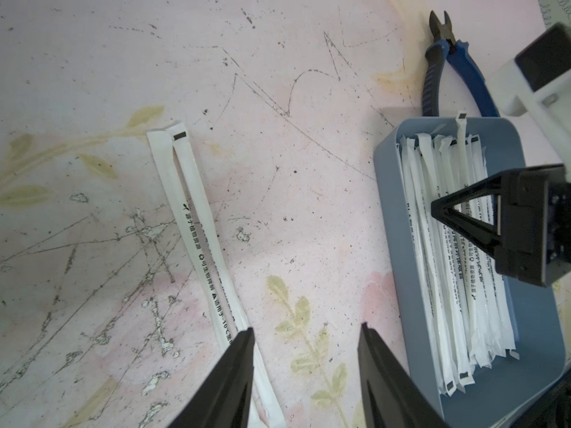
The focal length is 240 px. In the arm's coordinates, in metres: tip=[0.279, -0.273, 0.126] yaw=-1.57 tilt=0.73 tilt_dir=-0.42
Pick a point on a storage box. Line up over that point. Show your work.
Storage box: at (508, 384)
Going straight down, the gripper lands at: (261, 300)
Offset right in the picture: about 0.255 m
Offset up in the picture: about -0.089 m
Picture right, in the arm's axes = (cos(yaw), sin(yaw)) = (cos(-1.57), sin(-1.57)) = (0.001, -1.000)
Picture up, in the arm's axes = (-sin(yaw), cos(yaw)) = (1.000, 0.001)
Move = offset right * picture right + offset up * picture up = 0.255 * (0.001, -1.000) + (-0.089) * (1.000, 0.001) = (-0.089, -0.255) m
Target = tip + move = (0.279, -0.273) + (-0.089, -0.255) = (0.190, -0.528) m
Length of the move = sqrt((-0.089)^2 + (-0.255)^2) = 0.270 m
Already lined up (within 0.02 m)? 0.270 >= 0.02, so no
